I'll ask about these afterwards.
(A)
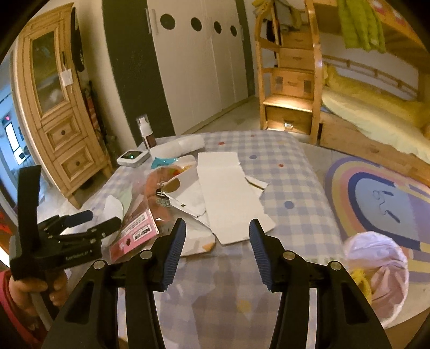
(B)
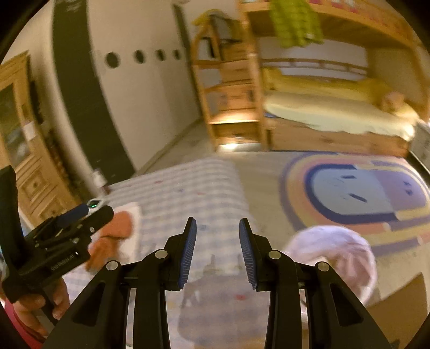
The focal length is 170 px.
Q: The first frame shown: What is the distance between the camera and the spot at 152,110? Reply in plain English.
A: 1081 millimeters or so.
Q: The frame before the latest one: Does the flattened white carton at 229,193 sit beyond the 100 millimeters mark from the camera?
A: yes
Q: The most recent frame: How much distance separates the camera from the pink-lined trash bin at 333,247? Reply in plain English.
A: Roughly 386 millimeters.
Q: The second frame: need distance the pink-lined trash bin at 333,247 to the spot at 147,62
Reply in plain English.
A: I'd say 2019 millimeters.
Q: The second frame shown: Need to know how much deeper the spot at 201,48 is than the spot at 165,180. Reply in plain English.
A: It's 1567 millimeters farther away.
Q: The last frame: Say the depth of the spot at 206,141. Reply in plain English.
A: It's about 1754 millimeters away.
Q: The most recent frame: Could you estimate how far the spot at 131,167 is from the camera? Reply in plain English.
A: 1315 millimeters, roughly.
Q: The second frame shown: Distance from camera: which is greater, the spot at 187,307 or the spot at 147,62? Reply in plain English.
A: The spot at 147,62 is the farther one.
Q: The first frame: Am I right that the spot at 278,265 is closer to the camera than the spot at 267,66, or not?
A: yes
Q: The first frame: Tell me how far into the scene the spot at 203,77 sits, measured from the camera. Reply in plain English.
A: Maybe 1389 millimeters.
